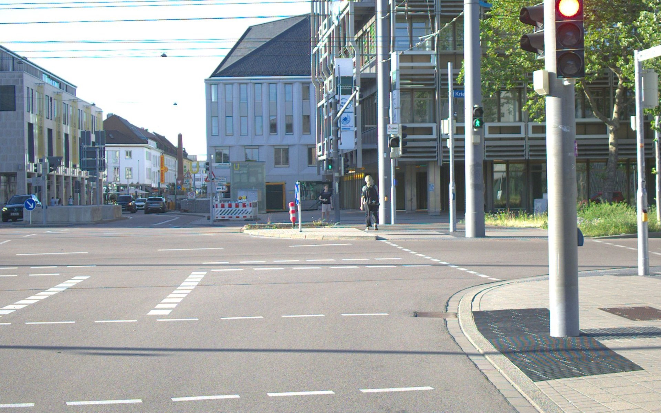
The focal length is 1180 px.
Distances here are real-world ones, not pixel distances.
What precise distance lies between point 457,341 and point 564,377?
231 centimetres

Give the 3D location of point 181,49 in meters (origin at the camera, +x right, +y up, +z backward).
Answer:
(-4.58, 4.75, -36.89)

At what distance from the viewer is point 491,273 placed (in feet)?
64.8

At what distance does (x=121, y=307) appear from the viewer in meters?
14.4

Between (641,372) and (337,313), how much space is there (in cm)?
508

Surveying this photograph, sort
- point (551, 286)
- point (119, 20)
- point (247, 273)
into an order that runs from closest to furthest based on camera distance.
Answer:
point (551, 286) → point (247, 273) → point (119, 20)

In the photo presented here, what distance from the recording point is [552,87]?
62.0 m

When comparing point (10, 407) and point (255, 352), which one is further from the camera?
point (255, 352)

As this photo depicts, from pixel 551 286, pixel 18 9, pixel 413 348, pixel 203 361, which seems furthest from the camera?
pixel 18 9

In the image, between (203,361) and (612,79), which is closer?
(203,361)

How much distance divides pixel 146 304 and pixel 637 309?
6.02 metres

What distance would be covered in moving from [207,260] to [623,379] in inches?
589

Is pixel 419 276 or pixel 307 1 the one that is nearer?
pixel 419 276

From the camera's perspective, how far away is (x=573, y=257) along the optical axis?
23574 millimetres

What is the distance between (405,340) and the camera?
1147 centimetres

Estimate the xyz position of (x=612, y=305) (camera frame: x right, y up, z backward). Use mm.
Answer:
(3434, -1236, -14266)

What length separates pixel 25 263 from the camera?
22675mm

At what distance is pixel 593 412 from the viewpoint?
7917mm

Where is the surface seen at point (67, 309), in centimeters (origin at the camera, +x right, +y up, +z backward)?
(-313, -129, -1421)

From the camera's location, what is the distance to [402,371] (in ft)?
31.3

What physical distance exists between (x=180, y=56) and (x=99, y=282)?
794 inches

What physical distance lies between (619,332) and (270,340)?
348 centimetres

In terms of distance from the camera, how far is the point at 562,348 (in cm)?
1074
